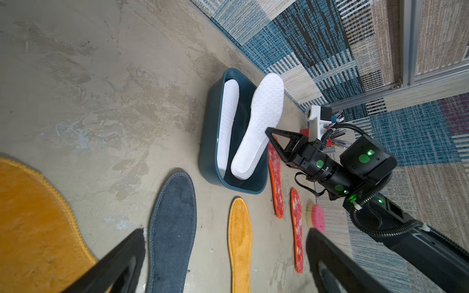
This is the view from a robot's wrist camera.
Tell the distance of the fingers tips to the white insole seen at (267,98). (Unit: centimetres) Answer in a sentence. The straight-line distance between the gripper tips and the white insole seen at (267,98) is 32.8 centimetres.
